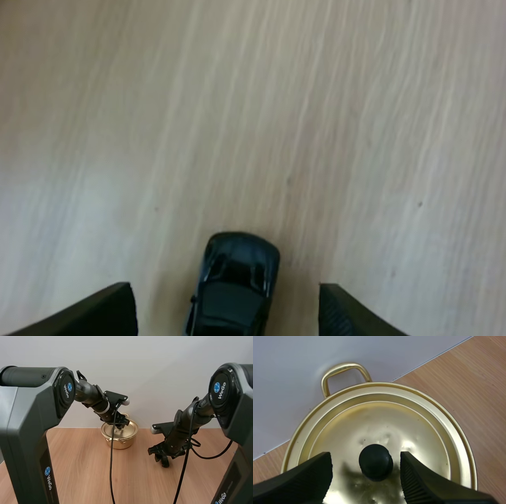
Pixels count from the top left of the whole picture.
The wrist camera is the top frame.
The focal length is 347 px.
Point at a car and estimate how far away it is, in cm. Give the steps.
Position in the image: (224, 328)
Edge pixels: (188, 318), (262, 335)
Apparent size = √((262 - 188)² + (335 - 318)²) = 76 px
True size ≈ 2.6 cm
Distance = focal length · true size / apparent size = 347 · 2.6 / 76 = 11.9 cm
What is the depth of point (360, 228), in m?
0.135
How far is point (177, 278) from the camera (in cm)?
13.4
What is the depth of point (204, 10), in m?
0.143
